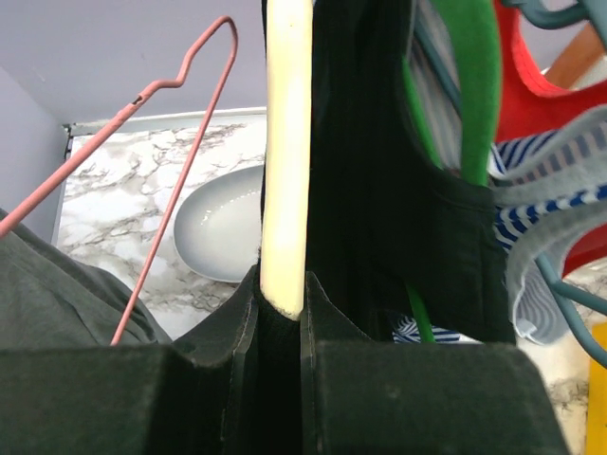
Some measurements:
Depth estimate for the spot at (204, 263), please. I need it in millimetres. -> 569 millimetres
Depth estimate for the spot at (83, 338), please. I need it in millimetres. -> 292 millimetres
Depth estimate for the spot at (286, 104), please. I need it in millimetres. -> 102 millimetres
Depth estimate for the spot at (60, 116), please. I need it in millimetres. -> 684 millimetres
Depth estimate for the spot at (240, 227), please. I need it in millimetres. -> 601 millimetres
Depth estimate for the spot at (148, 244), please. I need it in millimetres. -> 602 millimetres
